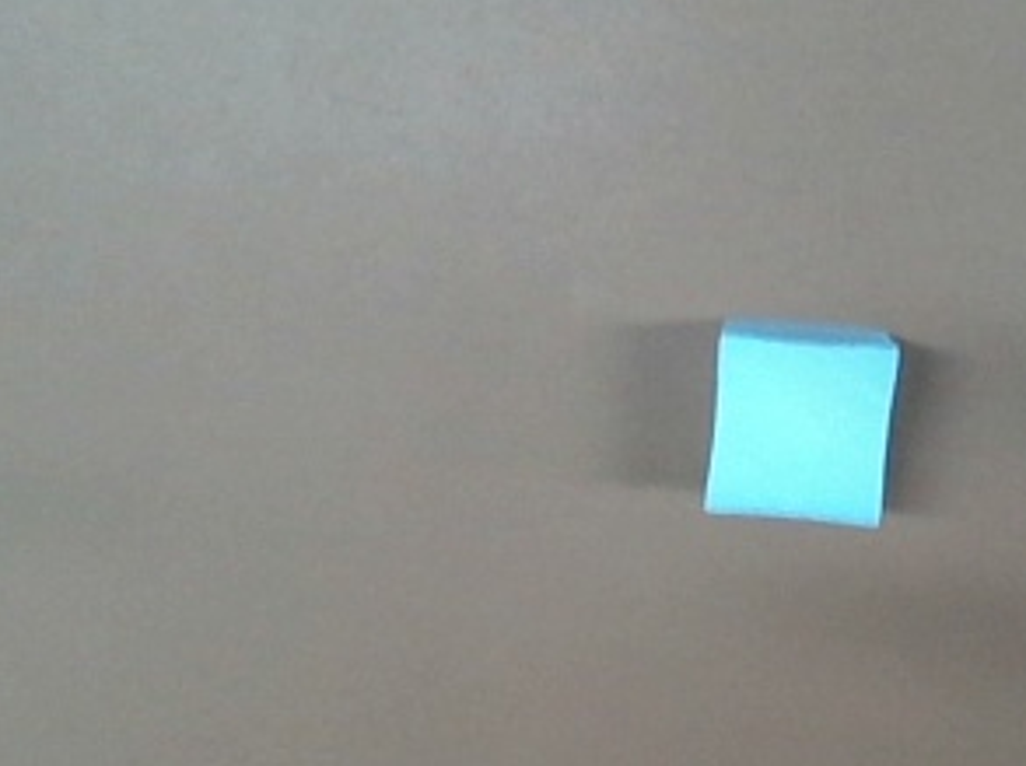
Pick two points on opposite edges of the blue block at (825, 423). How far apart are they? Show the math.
Physical size ~ 5.7 cm
Edges: (716, 413), (887, 429)
Size in pixels = sqrt((887 - 716)**2 + (429 - 413)**2) = 172 px
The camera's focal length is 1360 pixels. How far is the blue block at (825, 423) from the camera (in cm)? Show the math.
Distance from the camera = focal length * physical size / size in pixels = 1360 * 5.7 / 172 = 45.1 cm
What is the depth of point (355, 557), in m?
0.53
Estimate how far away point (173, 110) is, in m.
0.49
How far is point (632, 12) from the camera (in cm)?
48.1
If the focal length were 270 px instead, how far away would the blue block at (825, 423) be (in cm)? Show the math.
Distance from the camera = focal length * physical size / size in pixels = 270 * 5.7 / 172 = 8.9 cm
